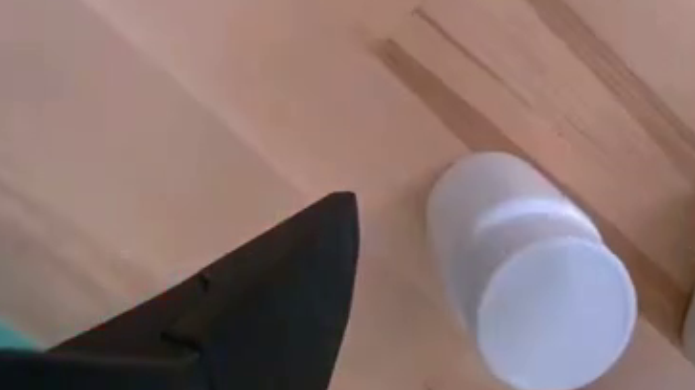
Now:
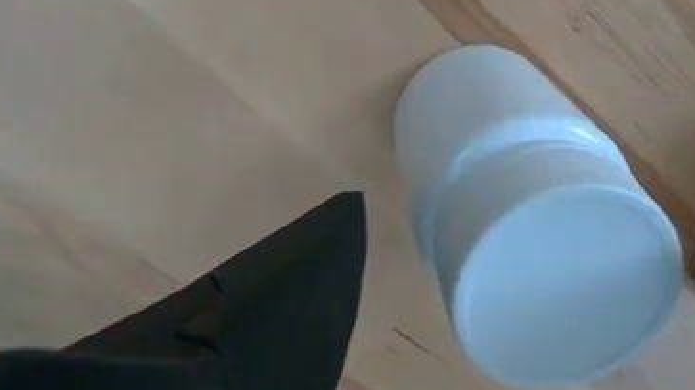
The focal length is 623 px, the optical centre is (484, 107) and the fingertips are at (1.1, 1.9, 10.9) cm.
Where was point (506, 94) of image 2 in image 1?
[508, 184]
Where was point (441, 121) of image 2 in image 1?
[460, 204]
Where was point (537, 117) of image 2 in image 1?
[532, 198]
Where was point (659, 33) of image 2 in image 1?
[627, 135]
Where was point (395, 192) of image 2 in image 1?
[428, 266]
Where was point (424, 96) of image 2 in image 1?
[447, 189]
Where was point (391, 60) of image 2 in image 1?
[420, 164]
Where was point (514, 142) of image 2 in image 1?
[514, 214]
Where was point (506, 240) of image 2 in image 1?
[512, 278]
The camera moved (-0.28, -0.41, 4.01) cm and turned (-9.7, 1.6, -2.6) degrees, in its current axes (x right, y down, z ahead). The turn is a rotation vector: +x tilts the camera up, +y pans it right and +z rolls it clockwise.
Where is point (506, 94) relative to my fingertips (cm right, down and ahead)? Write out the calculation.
In image 1: (508, 184)
Lens distortion: small
With the camera's turn undone = (508, 184) rotated by (9.7, -1.6, 2.6) degrees = (489, 79)
Shift in x = 489 − 506 = -17 px
Pixels from centre = 489 − 484 = 5 px
Depth = (focal length × move right − pixels from centre × move ahead) / shift = (623 × (-0.28) − 5 × 4.01) / (-17) = (-174.44 − 20.05) / (-17) = -194.49 / (-17) = 11.4 cm
Right of the camera = (x − centre x) × depth / focal length = (506 − 484) × 11.4 / 623 = 0.4 cm
Down from the camera = (y − centre y) × depth / focal length = (94 − 107) × 11.4 / 623 = -0.2 cm
From the fingertips = (right, down, depth) − fingertips = (0.4, -0.2, 11.4) − (1.1, 1.9, 10.9) = (-0.7, -2.1, 0.5) cm
Between the fingers? maybe
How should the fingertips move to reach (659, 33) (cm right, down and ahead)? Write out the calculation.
In image 1: (627, 135)
Lens distortion: small
With the camera's turn undone = (627, 135) rotated by (9.7, -1.6, 2.6) degrees = (611, 35)
Shift in x = 611 − 659 = -48 px
Pixels from centre = 611 − 484 = 127 px
Depth = (focal length × move right − pixels from centre × move ahead) / shift = (623 × (-0.28) − 127 × 4.01) / (-48) = (-174.44 − 509.27) / (-48) = -683.71 / (-48) = 14.2 cm
Right of the camera = (x − centre x) × depth / focal length = (659 − 484) × 14.2 / 623 = 4.0 cm
Down from the camera = (y − centre y) × depth / focal length = (33 − 107) × 14.2 / 623 = -1.7 cm
From the fingertips = (right, down, depth) − fingertips = (4.0, -1.7, 14.2) − (1.1, 1.9, 10.9) = (2.9, -3.6, 3.3) cm
Between the fingers? no
